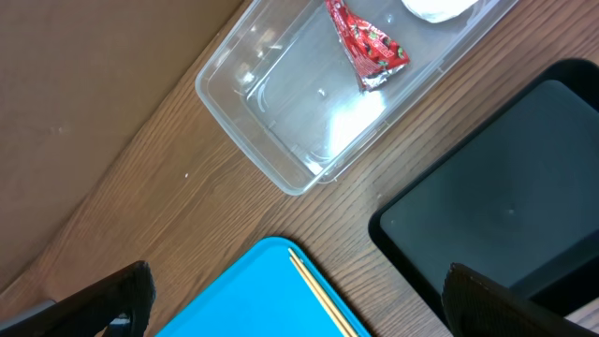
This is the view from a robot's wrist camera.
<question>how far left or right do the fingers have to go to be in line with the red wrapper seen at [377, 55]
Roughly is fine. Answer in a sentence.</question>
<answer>In the left-right direction, the red wrapper seen at [377, 55] is displaced from the claw by 10 centimetres to the right.</answer>
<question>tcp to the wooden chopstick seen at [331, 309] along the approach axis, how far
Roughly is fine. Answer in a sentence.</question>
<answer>Measured along the approach axis, the fingertips are short of the wooden chopstick seen at [331, 309] by 22 centimetres.</answer>
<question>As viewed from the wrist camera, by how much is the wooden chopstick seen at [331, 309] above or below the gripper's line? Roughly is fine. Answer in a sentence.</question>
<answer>The up/down move of the end effector in its own frame that lines it up with the wooden chopstick seen at [331, 309] is 27 centimetres down.</answer>
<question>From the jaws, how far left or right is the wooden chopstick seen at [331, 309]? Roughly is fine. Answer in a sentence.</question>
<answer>The sideways correction needed to align the end effector with the wooden chopstick seen at [331, 309] is 5 centimetres to the right.</answer>
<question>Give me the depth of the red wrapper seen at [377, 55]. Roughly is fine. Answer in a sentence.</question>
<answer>The depth of the red wrapper seen at [377, 55] is 37 centimetres.</answer>
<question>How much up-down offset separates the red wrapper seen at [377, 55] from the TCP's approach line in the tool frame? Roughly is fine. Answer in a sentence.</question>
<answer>Looking through the wrist camera, the vertical separation between the gripper's forward line and the red wrapper seen at [377, 55] is 4 centimetres up.</answer>
